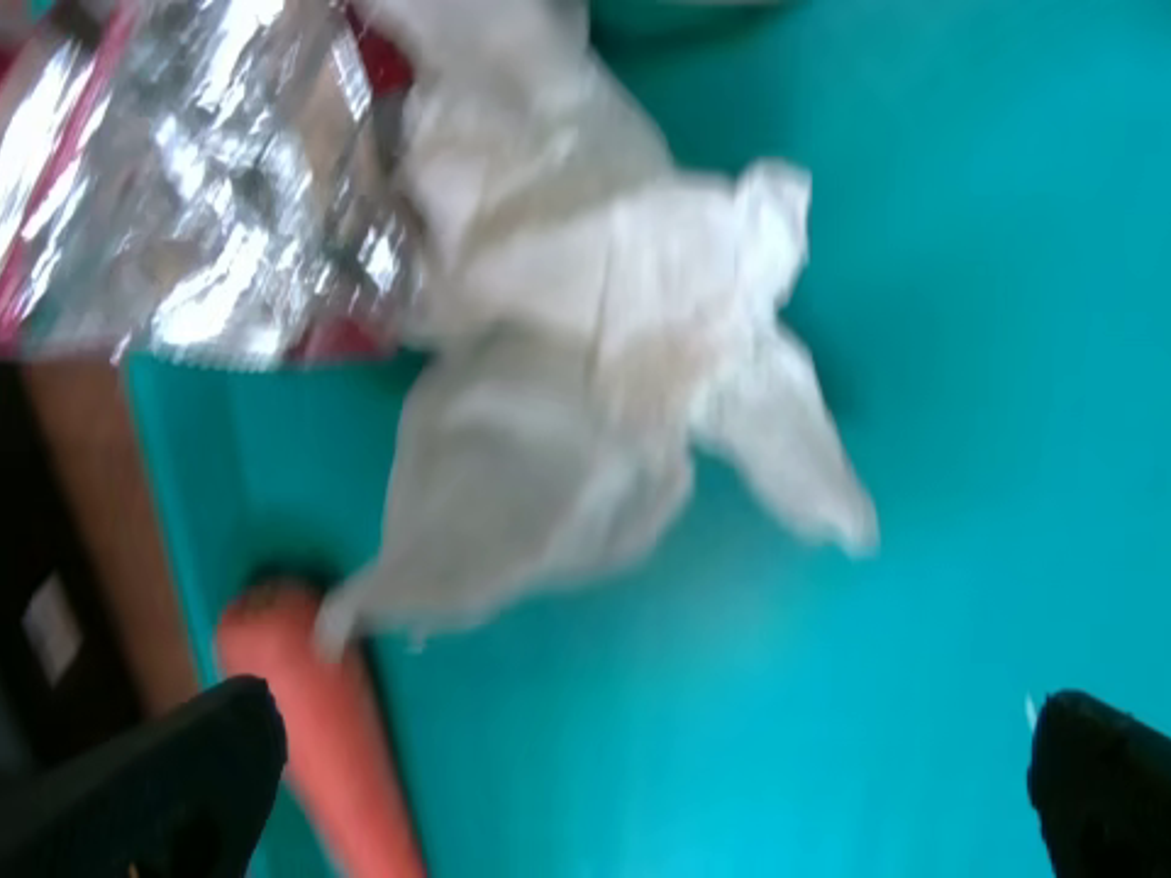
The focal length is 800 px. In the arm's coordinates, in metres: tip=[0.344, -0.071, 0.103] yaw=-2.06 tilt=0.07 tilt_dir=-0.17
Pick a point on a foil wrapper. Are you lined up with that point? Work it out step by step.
Foil wrapper: at (181, 223)
Going straight down, the gripper lands at: (661, 491)
Offset right in the image ≈ -0.089 m
Offset up in the image ≈ 0.049 m
Image right, in the arm's axes = (cos(yaw), sin(yaw)) = (cos(-2.06), sin(-2.06)) = (-0.470, -0.883)
Image up, in the arm's axes = (-sin(yaw), cos(yaw)) = (0.883, -0.470)
Move = offset right * image right + offset up * image up = -0.089 * (-0.470, -0.883) + 0.049 * (0.883, -0.470) = (0.085, 0.056) m
Goal = tip + move = (0.344, -0.071) + (0.085, 0.056) = (0.429, -0.015) m
Distance to move = sqrt(0.085^2 + 0.056^2) = 0.102 m
Lined up (within 0.02 m)? 0.102 >= 0.02, so no
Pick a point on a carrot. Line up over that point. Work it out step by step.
Carrot: at (340, 757)
Going straight down, the gripper lands at: (661, 491)
Offset right in the image ≈ -0.084 m
Offset up in the image ≈ -0.090 m
Image right, in the arm's axes = (cos(yaw), sin(yaw)) = (cos(-2.06), sin(-2.06)) = (-0.470, -0.883)
Image up, in the arm's axes = (-sin(yaw), cos(yaw)) = (0.883, -0.470)
Move = offset right * image right + offset up * image up = -0.084 * (-0.470, -0.883) + (-0.090) * (0.883, -0.470) = (-0.040, 0.116) m
Goal = tip + move = (0.344, -0.071) + (-0.040, 0.116) = (0.304, 0.045) m
Distance to move = sqrt((-0.040)^2 + 0.116^2) = 0.123 m
Already lined up (within 0.02 m)? 0.123 >= 0.02, so no
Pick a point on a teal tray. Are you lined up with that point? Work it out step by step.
Teal tray: at (1108, 315)
Going straight down, the gripper lands at: (661, 491)
Offset right in the image ≈ 0.097 m
Offset up in the image ≈ 0.028 m
Image right, in the arm's axes = (cos(yaw), sin(yaw)) = (cos(-2.06), sin(-2.06)) = (-0.470, -0.883)
Image up, in the arm's axes = (-sin(yaw), cos(yaw)) = (0.883, -0.470)
Move = offset right * image right + offset up * image up = 0.097 * (-0.470, -0.883) + 0.028 * (0.883, -0.470) = (-0.021, -0.099) m
Goal = tip + move = (0.344, -0.071) + (-0.021, -0.099) = (0.323, -0.170) m
Distance to move = sqrt((-0.021)^2 + (-0.099)^2) = 0.101 m
Lined up (within 0.02 m)? 0.101 >= 0.02, so no
